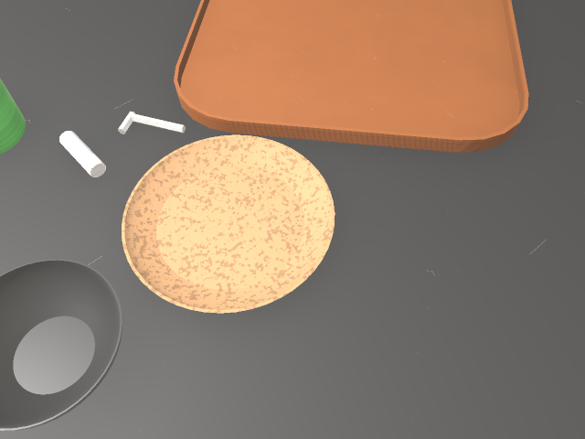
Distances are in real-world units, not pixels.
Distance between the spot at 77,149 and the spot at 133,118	57 millimetres
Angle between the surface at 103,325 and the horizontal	39 deg
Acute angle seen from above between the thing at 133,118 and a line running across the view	17 deg
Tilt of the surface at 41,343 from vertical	90 deg
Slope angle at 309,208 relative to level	25 deg
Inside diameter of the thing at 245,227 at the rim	154 millimetres
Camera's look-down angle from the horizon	57 deg
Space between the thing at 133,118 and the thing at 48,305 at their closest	147 millimetres
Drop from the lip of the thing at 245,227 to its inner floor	12 millimetres
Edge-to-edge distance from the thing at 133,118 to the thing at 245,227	28 millimetres
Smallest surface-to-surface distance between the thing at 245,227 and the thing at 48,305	23 millimetres
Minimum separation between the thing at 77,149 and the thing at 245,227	40 millimetres
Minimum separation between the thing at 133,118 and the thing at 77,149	30 millimetres
